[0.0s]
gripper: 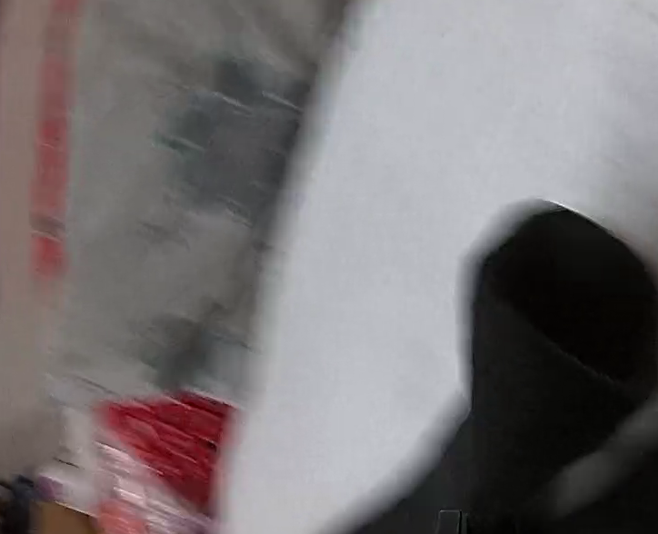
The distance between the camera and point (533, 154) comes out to 218 mm.
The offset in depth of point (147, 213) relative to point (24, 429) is -573 mm.
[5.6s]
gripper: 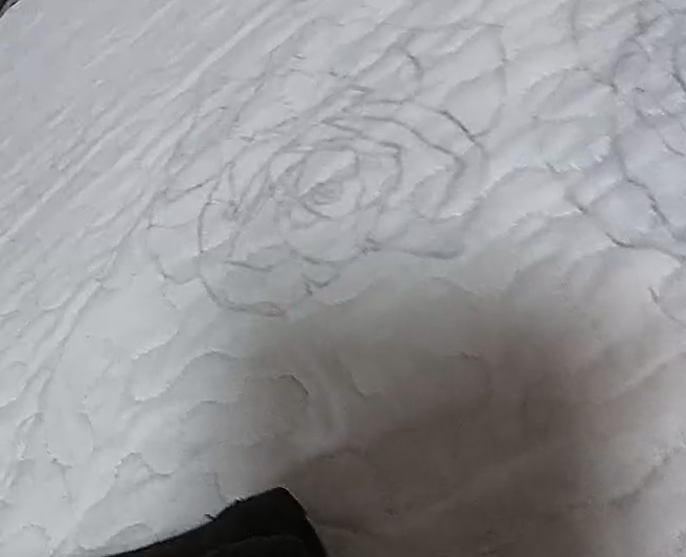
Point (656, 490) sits 111 mm from the camera.
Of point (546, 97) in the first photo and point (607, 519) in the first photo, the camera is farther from point (546, 97) in the first photo.
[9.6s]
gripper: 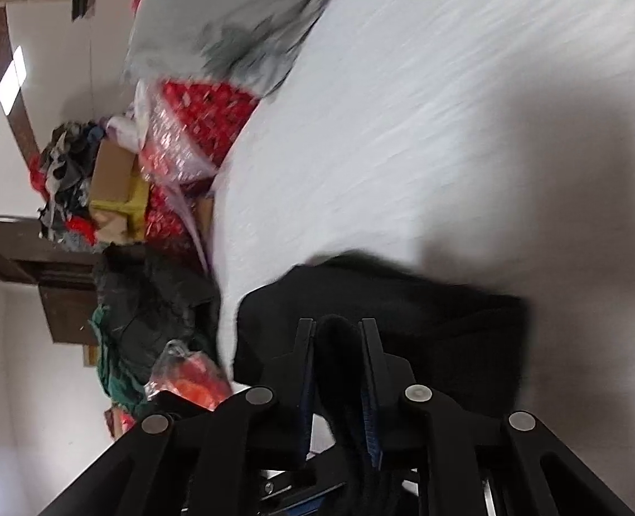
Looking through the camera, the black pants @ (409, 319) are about 211 mm away.
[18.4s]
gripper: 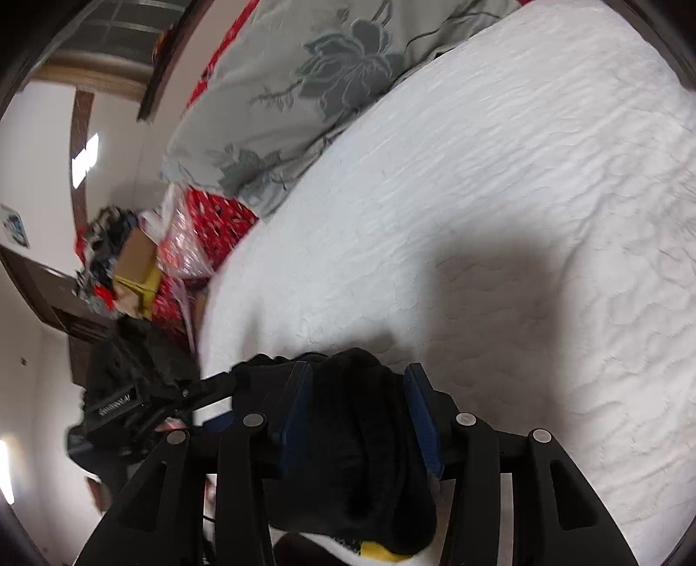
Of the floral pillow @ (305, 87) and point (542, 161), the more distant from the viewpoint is the floral pillow @ (305, 87).
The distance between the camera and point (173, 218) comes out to 634 mm.
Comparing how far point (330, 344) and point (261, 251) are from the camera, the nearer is point (330, 344).
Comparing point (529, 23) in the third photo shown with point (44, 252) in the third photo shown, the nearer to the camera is point (529, 23) in the third photo shown.
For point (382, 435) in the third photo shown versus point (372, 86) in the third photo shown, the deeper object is point (372, 86) in the third photo shown.
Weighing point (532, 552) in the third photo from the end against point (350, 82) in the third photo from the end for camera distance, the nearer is point (532, 552) in the third photo from the end.
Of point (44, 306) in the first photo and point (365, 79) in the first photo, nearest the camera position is point (365, 79) in the first photo.
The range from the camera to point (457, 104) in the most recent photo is 186 mm.
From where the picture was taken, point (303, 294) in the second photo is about 166 mm away.
